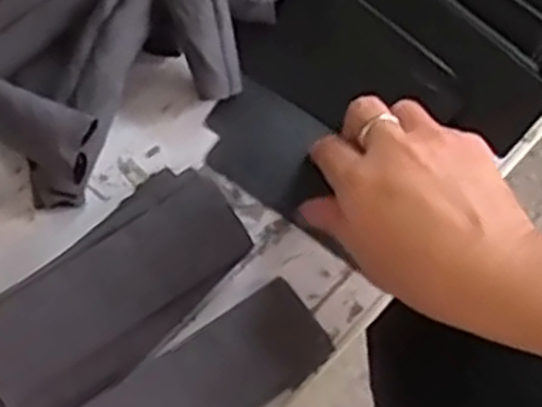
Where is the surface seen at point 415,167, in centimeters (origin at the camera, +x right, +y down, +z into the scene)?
(6.6, -1.6, 41.5)

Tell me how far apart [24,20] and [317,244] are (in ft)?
0.65

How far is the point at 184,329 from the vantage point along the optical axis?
0.47 m

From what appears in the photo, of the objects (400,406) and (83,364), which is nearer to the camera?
(83,364)

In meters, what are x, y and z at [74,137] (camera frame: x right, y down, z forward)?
(-0.098, -0.033, 0.444)

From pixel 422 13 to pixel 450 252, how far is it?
161 mm

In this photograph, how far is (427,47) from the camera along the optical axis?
0.51 meters

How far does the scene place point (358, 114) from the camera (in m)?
0.46

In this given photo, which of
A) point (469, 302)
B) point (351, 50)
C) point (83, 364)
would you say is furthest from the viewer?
point (351, 50)

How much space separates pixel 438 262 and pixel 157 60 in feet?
0.69

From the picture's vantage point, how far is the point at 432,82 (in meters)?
0.50

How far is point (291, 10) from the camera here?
515mm

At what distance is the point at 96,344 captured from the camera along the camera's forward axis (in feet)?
1.48

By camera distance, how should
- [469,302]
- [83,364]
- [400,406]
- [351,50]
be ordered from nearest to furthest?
1. [469,302]
2. [83,364]
3. [351,50]
4. [400,406]

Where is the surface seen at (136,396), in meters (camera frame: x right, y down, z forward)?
(-0.069, 0.098, 0.448)

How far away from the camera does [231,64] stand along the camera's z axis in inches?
19.69

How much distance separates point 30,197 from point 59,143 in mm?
62

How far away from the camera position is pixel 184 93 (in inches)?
20.22

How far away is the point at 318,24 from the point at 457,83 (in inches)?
3.32

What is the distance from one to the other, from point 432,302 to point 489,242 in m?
0.04

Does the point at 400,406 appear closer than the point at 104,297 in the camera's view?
No

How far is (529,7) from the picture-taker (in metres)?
0.51

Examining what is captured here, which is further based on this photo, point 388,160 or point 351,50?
point 351,50
